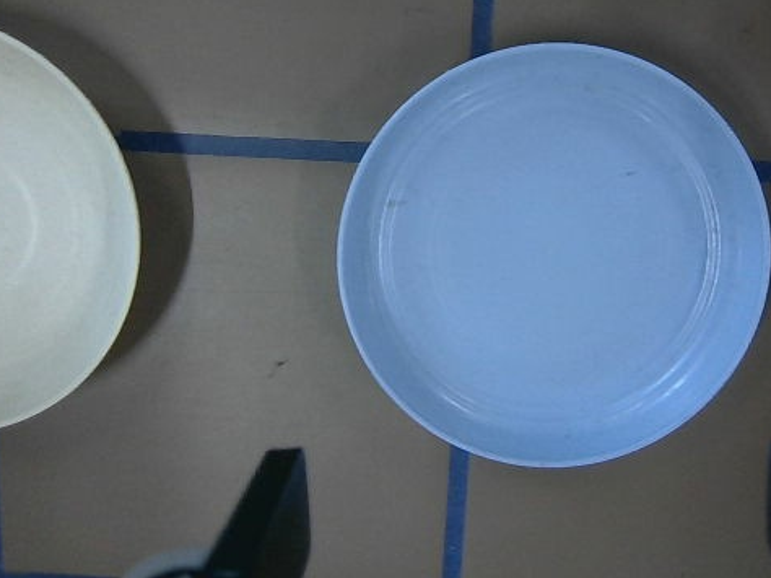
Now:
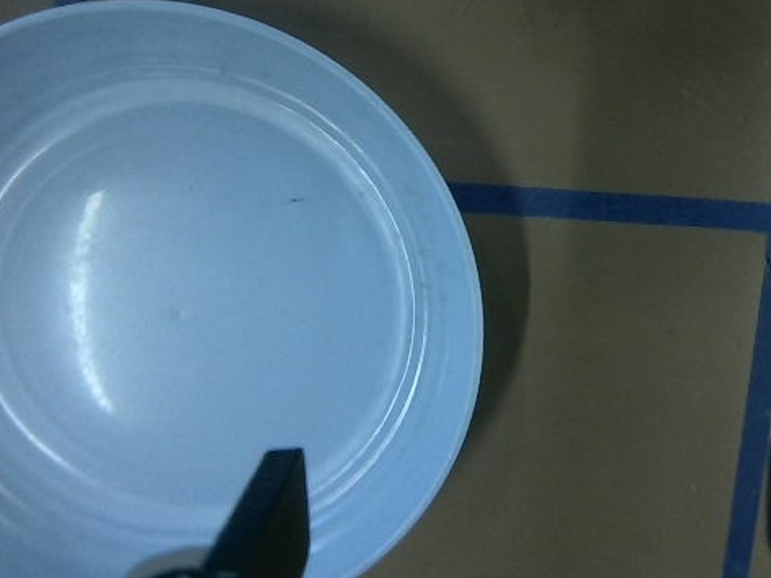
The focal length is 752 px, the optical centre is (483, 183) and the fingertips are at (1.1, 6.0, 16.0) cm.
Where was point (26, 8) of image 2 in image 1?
[453, 48]
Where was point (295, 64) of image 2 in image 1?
[645, 81]
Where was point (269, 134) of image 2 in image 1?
[612, 128]
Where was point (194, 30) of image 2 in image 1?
[577, 60]
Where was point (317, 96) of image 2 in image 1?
[654, 102]
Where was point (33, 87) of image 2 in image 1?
[463, 99]
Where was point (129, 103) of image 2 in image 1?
[519, 110]
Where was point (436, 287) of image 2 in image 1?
[726, 231]
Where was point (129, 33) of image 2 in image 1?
[533, 64]
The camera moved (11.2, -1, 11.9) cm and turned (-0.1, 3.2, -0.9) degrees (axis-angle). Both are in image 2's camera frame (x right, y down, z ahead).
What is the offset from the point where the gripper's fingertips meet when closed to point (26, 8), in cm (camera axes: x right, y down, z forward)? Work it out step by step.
Match in image 1: (453, 48)
Lens distortion: small
Without the rotation = (453, 48) rotated by (0.1, -3.2, 0.9) degrees = (413, 45)
Shift in x = 413 − 26 = 387 px
Pixels from centre = 413 − 483 = -70 px
Depth = (focal length × move right − pixels from centre × move ahead) / shift = (752 × 11.2 − (-70) × 11.9) / 387 = (8422.4 − (-833)) / 387 = 9255.4 / 387 = 23.9 cm
Right of the camera = (x − centre x) × depth / focal length = (26 − 483) × 23.9 / 752 = -14.5 cm
Down from the camera = (y − centre y) × depth / focal length = (8 − 183) × 23.9 / 752 = -5.6 cm
Offset = (right, down, depth) − fingertips = (-14.5, -5.6, 23.9) − (1.1, 6.0, 16.0) = (-15.6, -11.6, 7.9) cm
Would closing now pinch that exact spot? no
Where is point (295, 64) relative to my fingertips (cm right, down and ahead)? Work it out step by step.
Match in image 1: (645, 81)
Lens distortion: small
Without the rotation = (645, 81) rotated by (0.1, -3.2, 0.9) degrees = (603, 83)
Shift in x = 603 − 295 = 308 px
Pixels from centre = 603 − 483 = 120 px
Depth = (focal length × move right − pixels from centre × move ahead) / shift = (752 × 11.2 − 120 × 11.9) / 308 = (8422.4 − 1428) / 308 = 6994.4 / 308 = 22.7 cm
Right of the camera = (x − centre x) × depth / focal length = (295 − 483) × 22.7 / 752 = -5.7 cm
Down from the camera = (y − centre y) × depth / focal length = (64 − 183) × 22.7 / 752 = -3.6 cm
Offset = (right, down, depth) − fingertips = (-5.7, -3.6, 22.7) − (1.1, 6.0, 16.0) = (-6.8, -9.6, 6.7) cm
Would closing now pinch that exact spot? no
